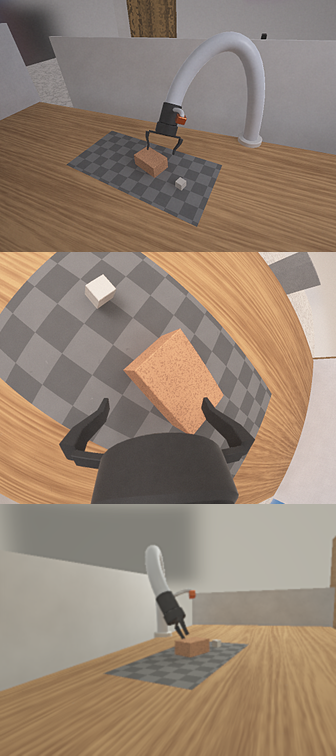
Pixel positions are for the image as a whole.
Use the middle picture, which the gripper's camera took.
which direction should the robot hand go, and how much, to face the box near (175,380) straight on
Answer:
right 0.7 inches, then up 0.7 inches
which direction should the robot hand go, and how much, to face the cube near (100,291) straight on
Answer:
left 2.3 inches, then up 4.1 inches
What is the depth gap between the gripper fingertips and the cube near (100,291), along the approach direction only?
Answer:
1.9 inches
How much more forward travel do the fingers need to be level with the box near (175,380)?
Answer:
0.6 inches
